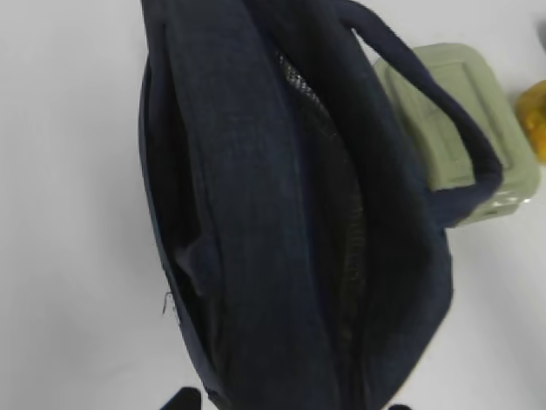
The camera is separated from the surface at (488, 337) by 37.2 centimeters.
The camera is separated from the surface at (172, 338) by 36.1 centimeters.
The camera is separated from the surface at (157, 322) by 36.3 centimeters.
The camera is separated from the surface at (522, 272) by 38.3 centimeters.
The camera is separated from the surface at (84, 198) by 37.7 centimeters.
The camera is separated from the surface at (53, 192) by 37.6 centimeters.
